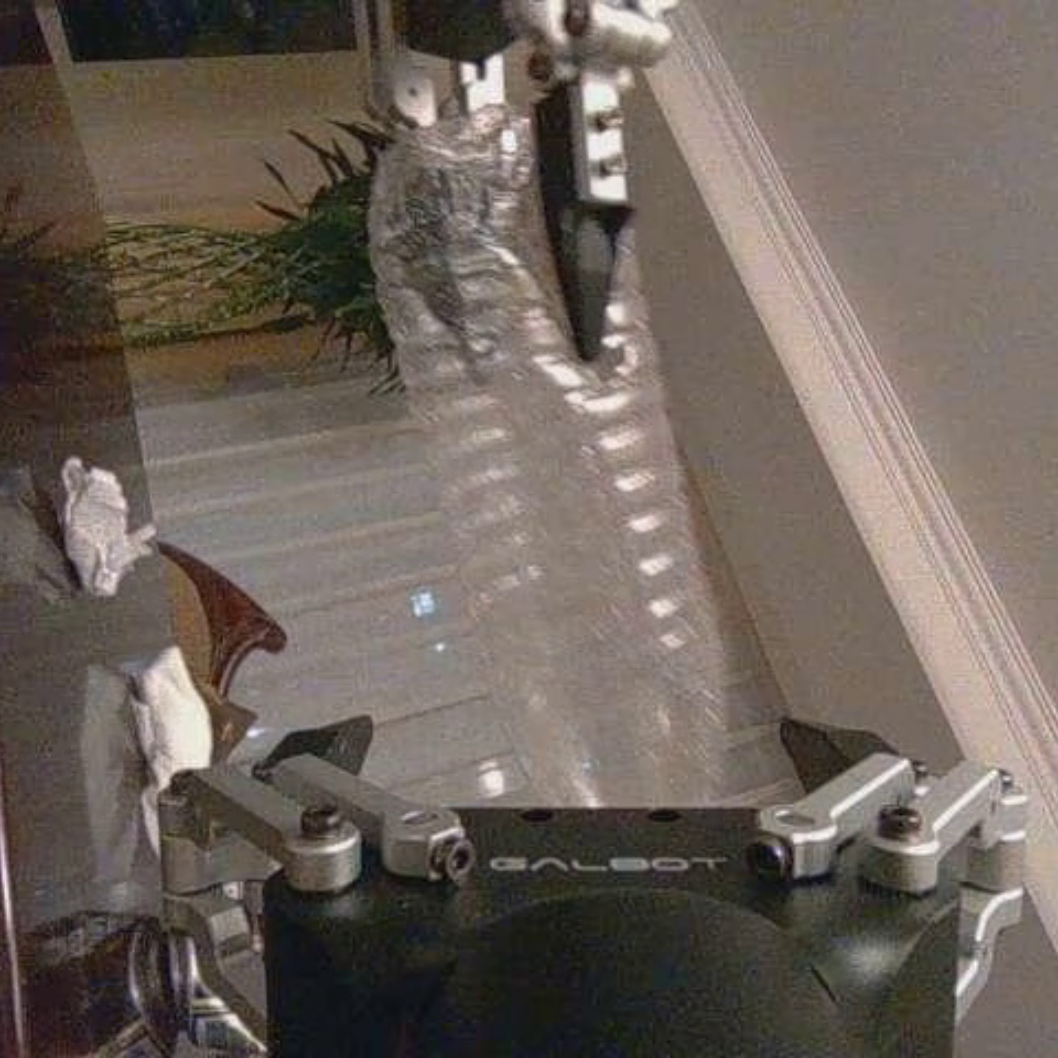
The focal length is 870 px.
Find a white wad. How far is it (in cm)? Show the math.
Position in the image: (102, 549)
Opposite edges: (65, 546), (124, 501)
Span in the image = √((124 - 65)² + (546 - 501)²) = 74 px
Real span ≈ 3.4 cm
Depth = focal length · real span / span in the image = 870 · 3.4 / 74 = 40.0 cm
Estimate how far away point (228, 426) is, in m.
2.848
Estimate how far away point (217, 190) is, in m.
2.984
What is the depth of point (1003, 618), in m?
2.070
